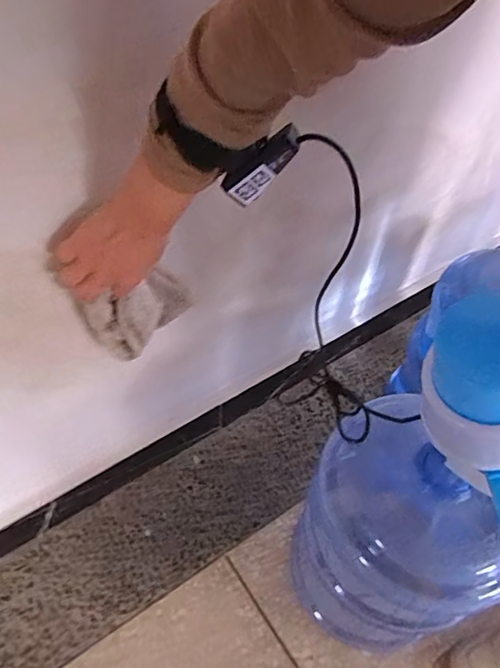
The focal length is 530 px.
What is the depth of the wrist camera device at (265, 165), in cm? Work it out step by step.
Edges: (227, 194), (298, 134)
True span: about 7.3 cm
Span in the image = sqrt((298 - 227)^2 + (194 - 134)^2) = 93 px
Distance from the camera = focal length * true span / span in the image = 530 * 7.3 / 93 = 41.6 cm
